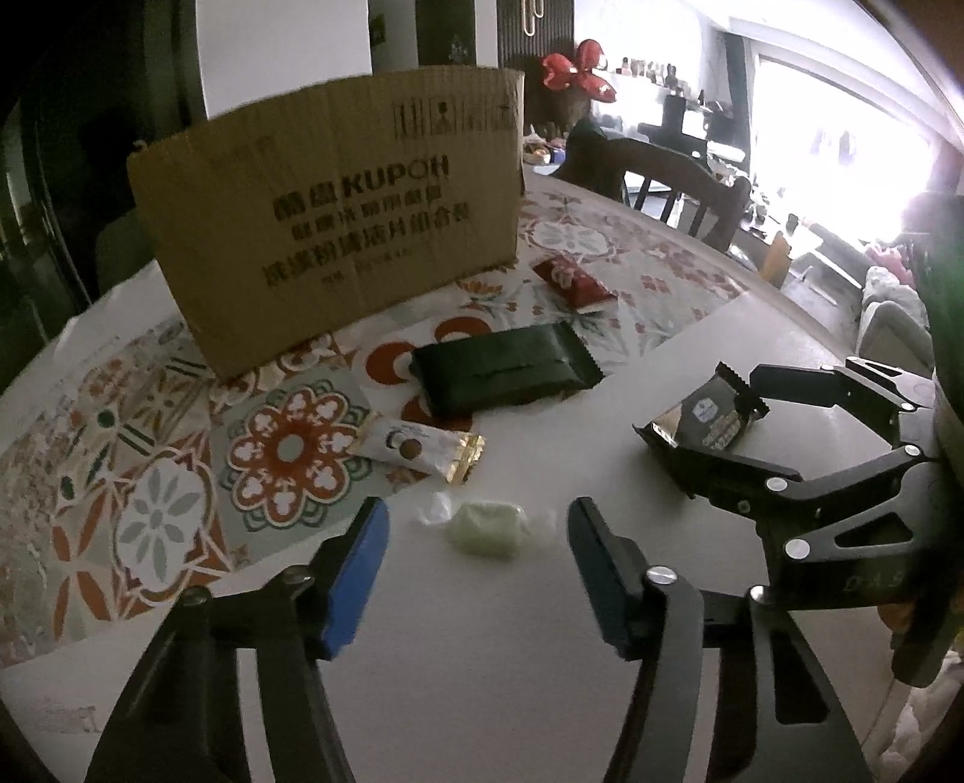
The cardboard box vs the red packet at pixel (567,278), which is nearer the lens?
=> The cardboard box is closer to the camera.
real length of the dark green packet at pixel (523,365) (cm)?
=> That's around 8.7 centimetres.
